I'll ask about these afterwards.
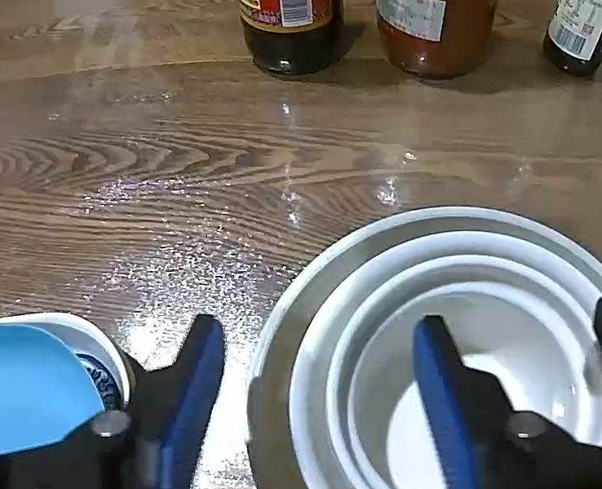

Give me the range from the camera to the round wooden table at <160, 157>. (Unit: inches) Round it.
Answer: 11 in.
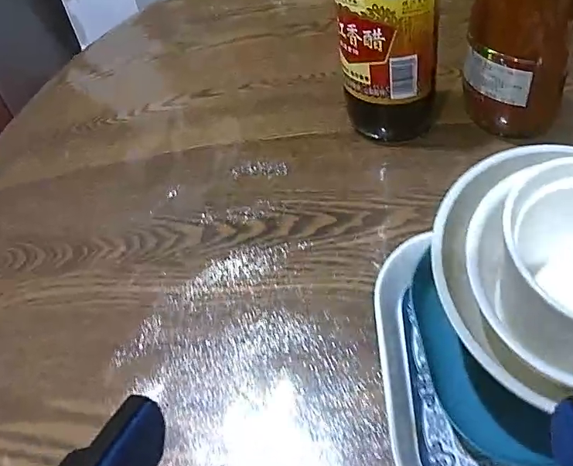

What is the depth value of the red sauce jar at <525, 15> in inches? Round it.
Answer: Its depth is about 9 in.
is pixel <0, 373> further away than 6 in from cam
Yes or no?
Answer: Yes
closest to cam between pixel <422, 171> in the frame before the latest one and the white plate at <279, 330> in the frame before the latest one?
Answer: The white plate at <279, 330> in the frame before the latest one is in front.
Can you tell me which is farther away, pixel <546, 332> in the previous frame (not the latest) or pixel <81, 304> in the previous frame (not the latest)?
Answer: I think pixel <81, 304> in the previous frame (not the latest).
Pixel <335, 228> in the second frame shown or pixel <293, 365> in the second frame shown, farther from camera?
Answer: Pixel <335, 228> in the second frame shown.
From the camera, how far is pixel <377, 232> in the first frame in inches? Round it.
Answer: Its depth is about 7 in.
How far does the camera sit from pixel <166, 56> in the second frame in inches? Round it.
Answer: The depth is 18 in.
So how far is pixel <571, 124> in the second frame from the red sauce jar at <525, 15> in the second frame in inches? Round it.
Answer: 5 in or so.
